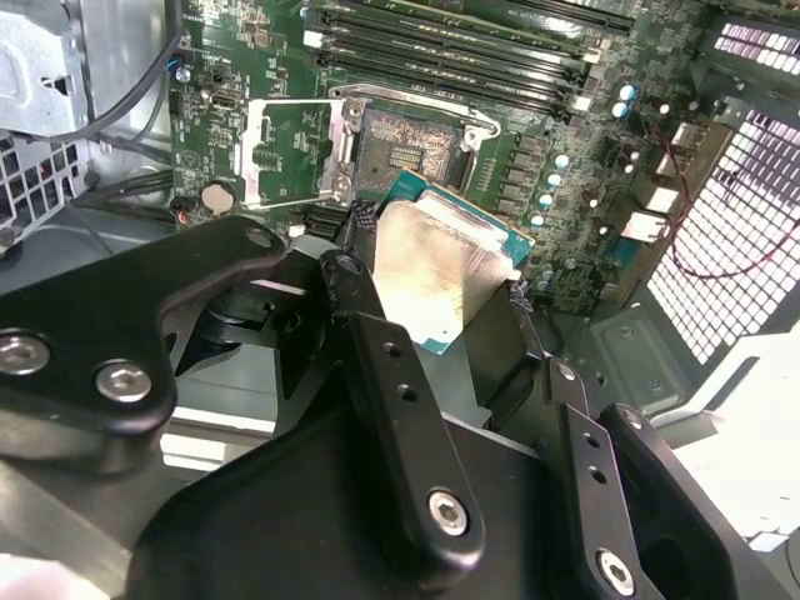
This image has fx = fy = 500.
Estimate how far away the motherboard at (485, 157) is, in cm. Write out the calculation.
True span ≈ 29.7 cm
Endpoints: (174, 157), (663, 157)
Apparent span = 663 - 174 = 489 px
Depth = focal length × true span / apparent span = 500 × 29.7 / 489 = 30.4 cm
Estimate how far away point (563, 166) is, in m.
0.297
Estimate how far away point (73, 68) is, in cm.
21.0
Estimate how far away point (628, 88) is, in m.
0.271
